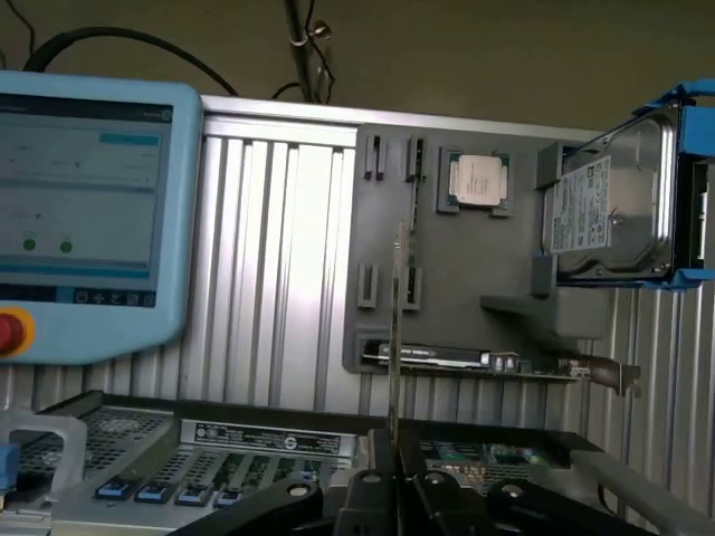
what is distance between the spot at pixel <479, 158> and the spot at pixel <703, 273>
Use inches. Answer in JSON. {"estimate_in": 7.5}
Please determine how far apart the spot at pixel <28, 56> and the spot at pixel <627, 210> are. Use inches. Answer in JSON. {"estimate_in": 60.8}
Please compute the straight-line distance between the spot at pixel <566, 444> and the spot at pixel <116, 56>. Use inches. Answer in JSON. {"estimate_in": 56.4}
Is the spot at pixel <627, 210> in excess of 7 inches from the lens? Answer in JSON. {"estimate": true}
